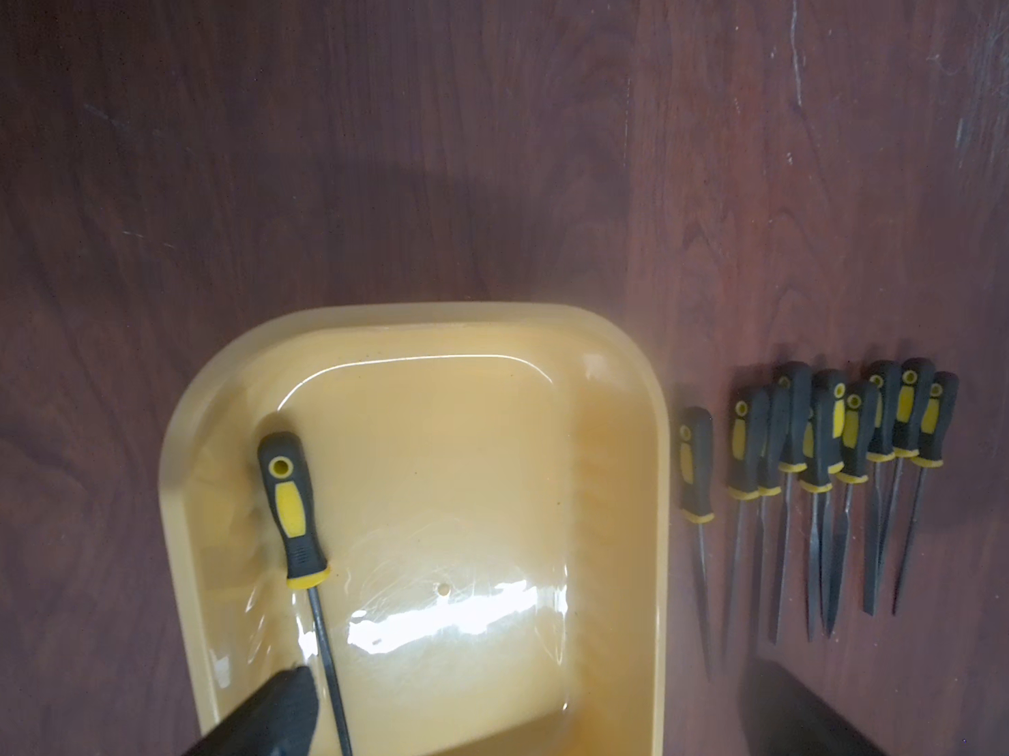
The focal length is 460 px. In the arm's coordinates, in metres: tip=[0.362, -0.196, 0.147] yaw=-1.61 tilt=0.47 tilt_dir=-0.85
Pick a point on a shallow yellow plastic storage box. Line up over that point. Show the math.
Shallow yellow plastic storage box: at (480, 421)
Going straight down, the gripper lands at: (438, 491)
Error right in the image ≈ 0.020 m
Error up in the image ≈ 0.030 m
Image right, in the arm's axes = (cos(yaw), sin(yaw)) = (cos(-1.61), sin(-1.61)) = (-0.039, -0.999)
Image up, in the arm's axes = (-sin(yaw), cos(yaw)) = (0.999, -0.039)
Move = error right × image right + error up × image up = 0.020 × (-0.039, -0.999) + 0.030 × (0.999, -0.039) = (0.029, -0.021) m
New position = tip + move = (0.362, -0.196) + (0.029, -0.021) = (0.391, -0.217) m
Length of the move = √(0.029² + (-0.021)²) = 0.036 m
Lined up before the move (within 0.02 m)? 0.036 ≥ 0.02, so no
